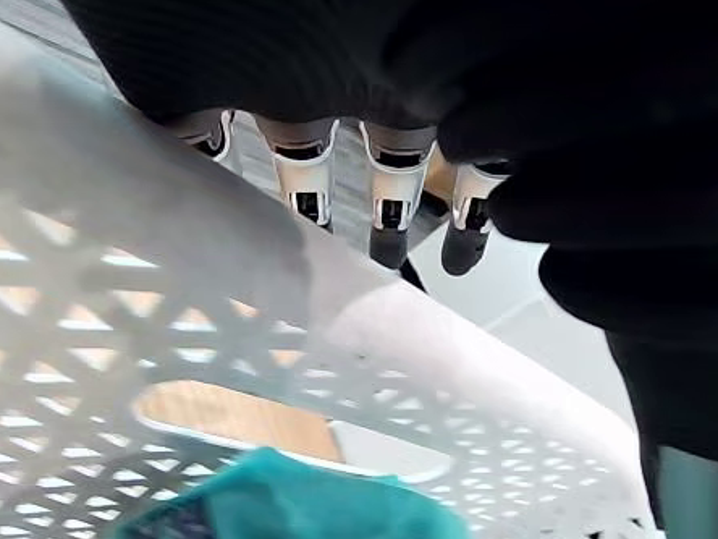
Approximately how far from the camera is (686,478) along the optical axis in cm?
6.3

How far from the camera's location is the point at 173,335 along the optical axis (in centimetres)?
10.1

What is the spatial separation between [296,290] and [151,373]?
3.6cm

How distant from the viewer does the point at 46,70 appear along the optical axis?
8.3 cm

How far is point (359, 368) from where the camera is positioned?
0.383ft

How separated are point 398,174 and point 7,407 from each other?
11.2cm

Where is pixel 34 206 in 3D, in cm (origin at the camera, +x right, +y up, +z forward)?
(-4.9, 0.9, 8.3)

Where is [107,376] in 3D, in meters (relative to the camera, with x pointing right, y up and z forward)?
(-0.052, -0.022, 0.106)

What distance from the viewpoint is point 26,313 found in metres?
0.095

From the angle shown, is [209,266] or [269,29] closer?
[269,29]

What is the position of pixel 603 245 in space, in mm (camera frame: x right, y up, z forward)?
(28, 3, 54)

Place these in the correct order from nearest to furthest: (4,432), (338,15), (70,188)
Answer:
(338,15)
(70,188)
(4,432)

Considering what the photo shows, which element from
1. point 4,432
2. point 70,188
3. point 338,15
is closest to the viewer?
point 338,15

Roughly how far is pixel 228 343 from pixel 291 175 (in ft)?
0.219

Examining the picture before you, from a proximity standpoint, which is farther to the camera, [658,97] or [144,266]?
[144,266]

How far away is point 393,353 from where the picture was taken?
0.120 m

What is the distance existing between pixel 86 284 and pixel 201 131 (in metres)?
0.036

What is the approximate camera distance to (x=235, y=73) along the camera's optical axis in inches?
3.22

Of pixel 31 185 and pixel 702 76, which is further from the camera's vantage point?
pixel 31 185

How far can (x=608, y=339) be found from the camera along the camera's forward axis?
0.064 metres

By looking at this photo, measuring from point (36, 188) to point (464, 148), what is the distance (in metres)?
0.064

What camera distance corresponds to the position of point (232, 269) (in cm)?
9.7

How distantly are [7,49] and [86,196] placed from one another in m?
0.022
